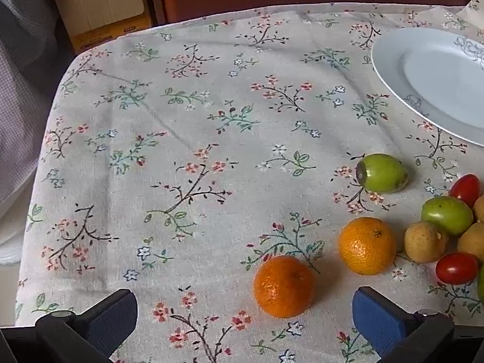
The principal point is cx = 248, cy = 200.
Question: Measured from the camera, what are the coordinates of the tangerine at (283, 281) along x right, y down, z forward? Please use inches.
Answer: (0.7, 1.5, 7.2)

